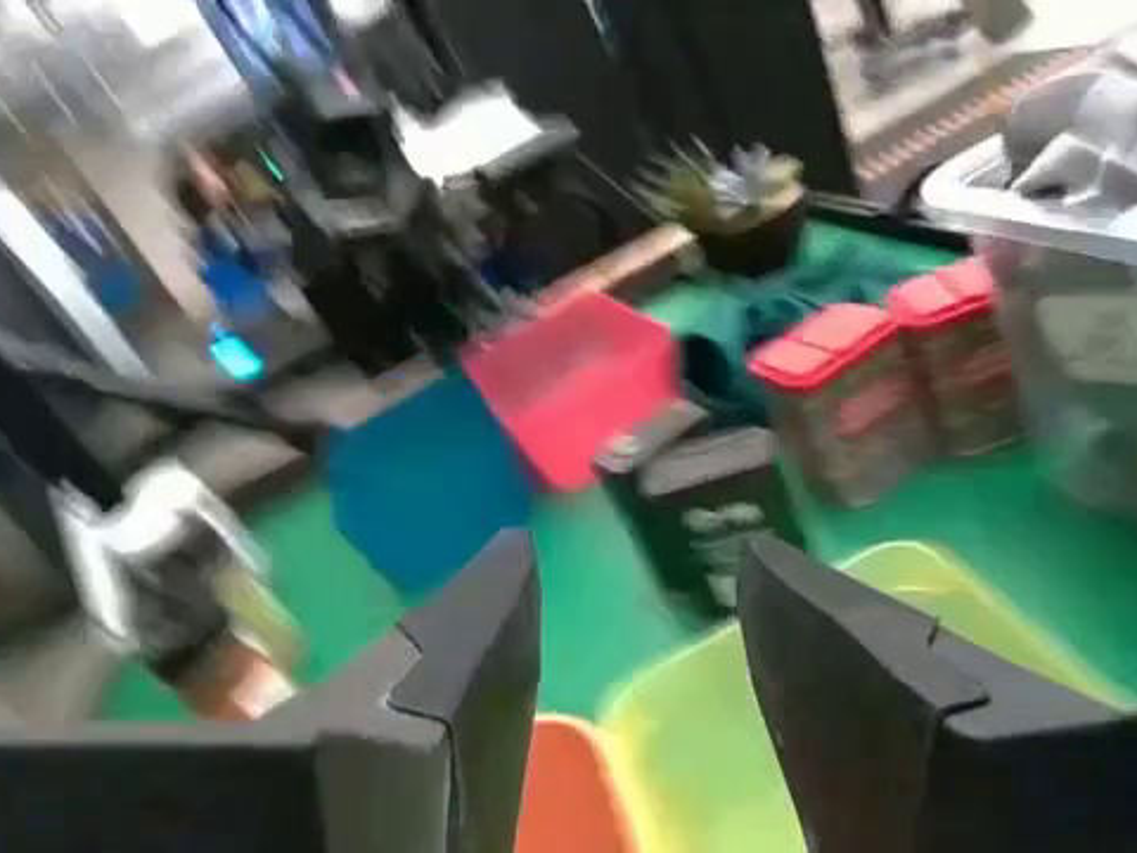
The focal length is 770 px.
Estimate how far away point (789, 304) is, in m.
0.511
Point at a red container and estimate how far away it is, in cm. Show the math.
Position in the image: (832, 368)
Edge pixels: (811, 315), (881, 491)
Size in the image = √((881 − 811)² + (491 − 315)²) = 189 px
Physical size ≈ 9.6 cm
Depth = focal length × physical size / size in the image = 770 × 9.6 / 189 = 39.1 cm
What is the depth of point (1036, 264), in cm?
26.8
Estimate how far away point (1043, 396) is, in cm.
31.2
